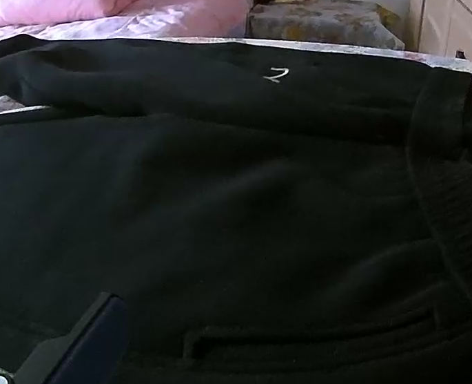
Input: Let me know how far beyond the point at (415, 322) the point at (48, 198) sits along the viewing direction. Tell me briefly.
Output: Something like 11.3 centimeters.
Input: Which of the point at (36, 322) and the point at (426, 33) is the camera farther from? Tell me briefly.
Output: The point at (426, 33) is the more distant one.
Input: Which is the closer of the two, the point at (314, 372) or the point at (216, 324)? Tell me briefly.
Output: Should be the point at (314, 372).
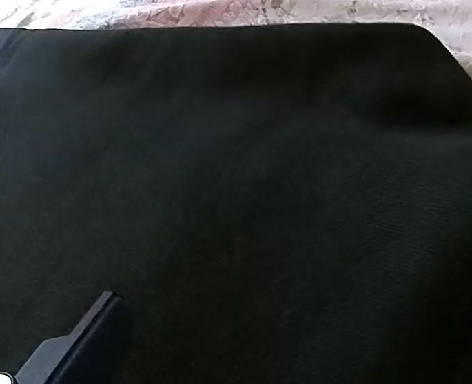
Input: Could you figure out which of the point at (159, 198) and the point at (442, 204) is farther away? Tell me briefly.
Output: The point at (159, 198) lies farther out.
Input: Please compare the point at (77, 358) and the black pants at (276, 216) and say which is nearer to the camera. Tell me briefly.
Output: Should be the point at (77, 358).
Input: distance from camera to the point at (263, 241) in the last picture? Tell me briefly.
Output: Close to 15.0 centimeters.
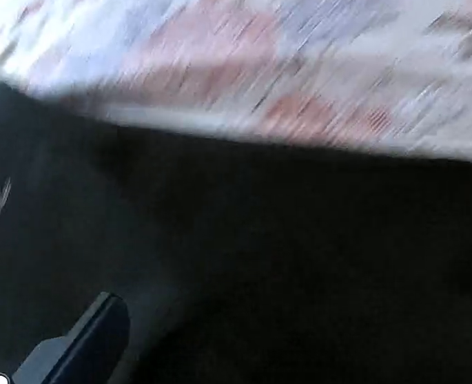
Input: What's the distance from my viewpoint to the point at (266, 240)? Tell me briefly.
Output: It's roughly 16.2 centimeters from the lens.
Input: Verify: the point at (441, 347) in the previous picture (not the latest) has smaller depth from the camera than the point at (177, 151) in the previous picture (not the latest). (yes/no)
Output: yes
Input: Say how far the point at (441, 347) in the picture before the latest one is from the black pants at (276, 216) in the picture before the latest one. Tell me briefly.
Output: About 7.4 centimeters.
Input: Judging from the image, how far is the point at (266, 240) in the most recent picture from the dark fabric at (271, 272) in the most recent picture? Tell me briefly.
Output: Straight line: 1.3 centimeters.
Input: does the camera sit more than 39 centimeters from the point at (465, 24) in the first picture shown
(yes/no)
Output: yes
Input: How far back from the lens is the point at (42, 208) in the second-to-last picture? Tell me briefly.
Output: Somewhere near 19.2 centimeters.
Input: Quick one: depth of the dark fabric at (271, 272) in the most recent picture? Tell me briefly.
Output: About 15.5 centimeters from the camera.
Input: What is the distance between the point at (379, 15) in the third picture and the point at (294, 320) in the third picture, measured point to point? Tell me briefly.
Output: roughly 21.5 centimeters
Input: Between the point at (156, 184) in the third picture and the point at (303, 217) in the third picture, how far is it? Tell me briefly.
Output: The distance is about 6.7 centimeters.
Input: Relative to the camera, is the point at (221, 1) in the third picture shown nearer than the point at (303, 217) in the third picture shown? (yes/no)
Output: no
